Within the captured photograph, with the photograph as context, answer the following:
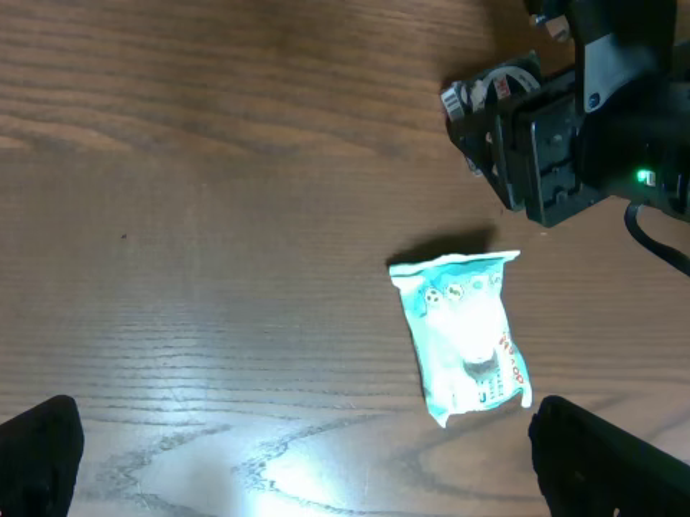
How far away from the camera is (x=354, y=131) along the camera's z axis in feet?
1.05

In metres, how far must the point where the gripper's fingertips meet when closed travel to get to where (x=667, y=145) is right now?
0.20

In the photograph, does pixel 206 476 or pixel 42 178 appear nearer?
pixel 42 178

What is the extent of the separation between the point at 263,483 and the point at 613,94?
30.9cm

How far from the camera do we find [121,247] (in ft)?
0.94

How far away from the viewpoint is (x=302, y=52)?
309mm

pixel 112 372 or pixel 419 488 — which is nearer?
pixel 112 372

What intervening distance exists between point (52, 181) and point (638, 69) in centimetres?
32.5

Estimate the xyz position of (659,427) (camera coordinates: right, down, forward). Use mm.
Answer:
(250, 136, 395)

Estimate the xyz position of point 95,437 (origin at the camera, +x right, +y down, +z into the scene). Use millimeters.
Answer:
(-163, 117, 288)

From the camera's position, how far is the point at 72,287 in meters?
0.28

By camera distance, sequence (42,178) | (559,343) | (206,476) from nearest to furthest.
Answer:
1. (42,178)
2. (206,476)
3. (559,343)

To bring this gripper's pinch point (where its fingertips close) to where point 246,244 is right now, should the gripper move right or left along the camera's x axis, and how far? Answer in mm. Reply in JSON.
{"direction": "left", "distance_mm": 56}

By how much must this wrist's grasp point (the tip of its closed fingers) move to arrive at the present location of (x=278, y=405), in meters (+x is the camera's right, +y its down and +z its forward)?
(-0.037, 0.067, 0.223)

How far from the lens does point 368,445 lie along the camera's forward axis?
0.34 metres

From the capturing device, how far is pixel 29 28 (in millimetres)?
267

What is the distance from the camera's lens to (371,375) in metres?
0.33

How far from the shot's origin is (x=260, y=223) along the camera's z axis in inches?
12.13

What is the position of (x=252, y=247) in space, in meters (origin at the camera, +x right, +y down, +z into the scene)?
(-0.062, -0.007, 0.307)

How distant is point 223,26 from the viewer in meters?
0.30

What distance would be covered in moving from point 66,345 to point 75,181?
0.10m

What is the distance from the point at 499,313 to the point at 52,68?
33.4 centimetres

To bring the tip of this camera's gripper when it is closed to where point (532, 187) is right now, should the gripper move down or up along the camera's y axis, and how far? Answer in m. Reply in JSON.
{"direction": "up", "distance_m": 0.071}

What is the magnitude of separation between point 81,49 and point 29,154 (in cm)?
7.3

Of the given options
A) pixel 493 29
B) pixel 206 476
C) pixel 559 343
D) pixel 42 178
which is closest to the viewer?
pixel 42 178

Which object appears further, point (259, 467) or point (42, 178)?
point (259, 467)

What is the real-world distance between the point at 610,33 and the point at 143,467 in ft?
1.17
